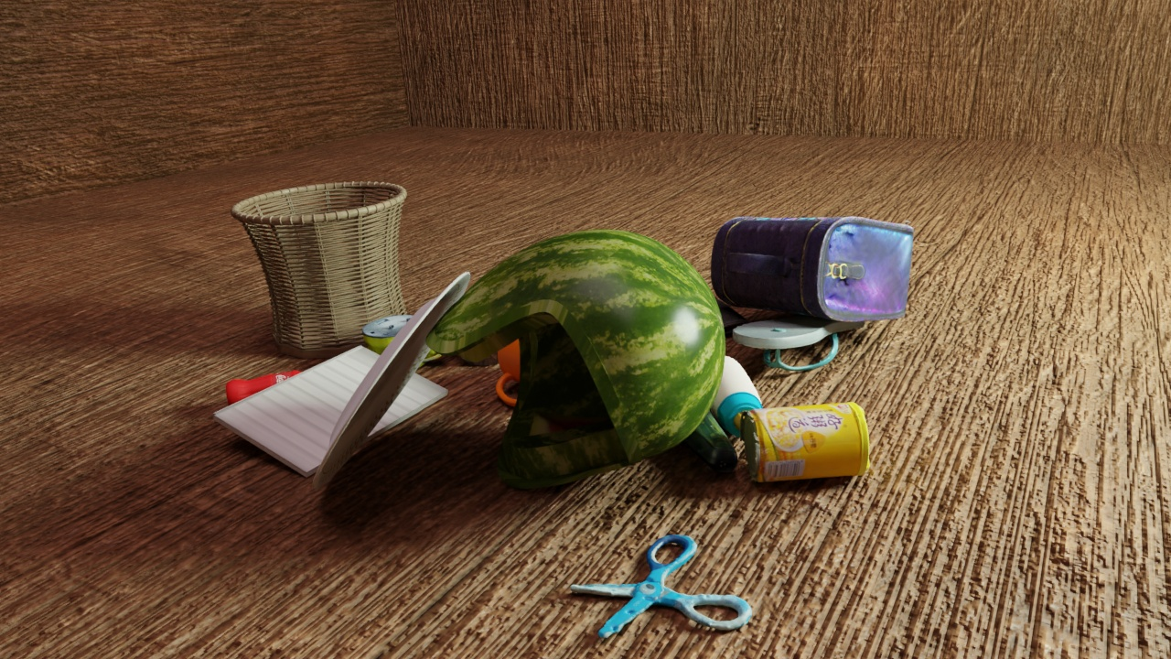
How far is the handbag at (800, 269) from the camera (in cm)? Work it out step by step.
Edge pixels: (710, 263), (910, 272)
True span ~ 25.3 cm
Span in the image = sqrt((910 - 710)**2 + (272 - 263)**2) = 200 px
Focal length ~ 840 px
Distance from the camera = focal length * true span / span in the image = 840 * 25.3 / 200 = 106.3 cm
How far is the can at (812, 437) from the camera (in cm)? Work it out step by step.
Edge pixels: (744, 446), (868, 437)
True span ~ 11.3 cm
Span in the image = sqrt((868 - 744)**2 + (446 - 437)**2) = 124 px
Distance from the camera = focal length * true span / span in the image = 840 * 11.3 / 124 = 76.5 cm
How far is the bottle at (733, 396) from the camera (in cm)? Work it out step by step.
Edge pixels: (744, 370), (727, 433)
True span ~ 6.8 cm
Span in the image = sqrt((744 - 727)**2 + (433 - 370)**2) = 65 px
Distance from the camera = focal length * true span / span in the image = 840 * 6.8 / 65 = 87.9 cm
